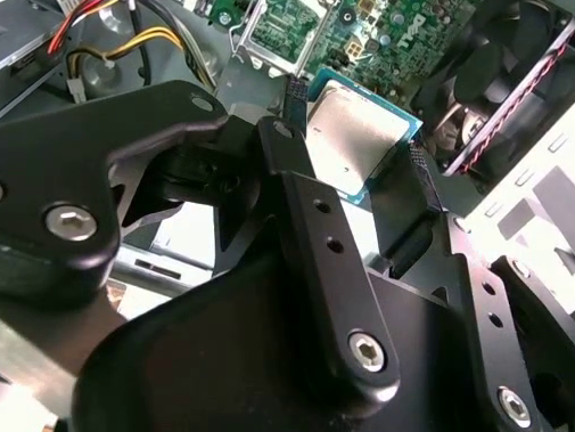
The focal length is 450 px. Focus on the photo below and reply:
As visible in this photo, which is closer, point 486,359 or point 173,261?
point 486,359

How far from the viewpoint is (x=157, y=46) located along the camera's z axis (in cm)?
34.7

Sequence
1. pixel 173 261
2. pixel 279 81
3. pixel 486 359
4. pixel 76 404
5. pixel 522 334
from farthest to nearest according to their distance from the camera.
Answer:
1. pixel 279 81
2. pixel 173 261
3. pixel 522 334
4. pixel 486 359
5. pixel 76 404

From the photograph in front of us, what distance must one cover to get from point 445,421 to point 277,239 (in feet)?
0.145

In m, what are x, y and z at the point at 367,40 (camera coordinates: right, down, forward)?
(0.059, -0.129, 0.327)

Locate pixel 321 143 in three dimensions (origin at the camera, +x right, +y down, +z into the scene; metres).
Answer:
(0.012, -0.025, 0.152)

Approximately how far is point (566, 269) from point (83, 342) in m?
0.547

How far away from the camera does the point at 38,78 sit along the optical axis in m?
0.317

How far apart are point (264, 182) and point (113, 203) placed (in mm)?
35

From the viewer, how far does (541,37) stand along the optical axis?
20.6 cm

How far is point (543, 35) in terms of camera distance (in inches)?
8.08

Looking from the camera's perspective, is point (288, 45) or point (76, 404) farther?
point (288, 45)

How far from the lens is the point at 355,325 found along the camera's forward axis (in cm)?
7.0

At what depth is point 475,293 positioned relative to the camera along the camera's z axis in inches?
3.71

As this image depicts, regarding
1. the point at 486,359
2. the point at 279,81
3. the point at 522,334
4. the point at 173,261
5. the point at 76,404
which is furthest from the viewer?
the point at 279,81

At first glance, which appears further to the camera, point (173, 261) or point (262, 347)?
point (173, 261)

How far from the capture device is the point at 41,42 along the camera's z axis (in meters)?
0.296

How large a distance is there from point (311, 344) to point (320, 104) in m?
0.093

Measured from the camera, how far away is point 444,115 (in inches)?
10.72

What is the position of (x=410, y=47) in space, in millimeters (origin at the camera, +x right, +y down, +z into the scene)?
(92, -126, 330)

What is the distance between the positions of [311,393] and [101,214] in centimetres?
4.2

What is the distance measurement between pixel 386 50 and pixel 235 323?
1.011ft

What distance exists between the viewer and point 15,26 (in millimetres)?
289
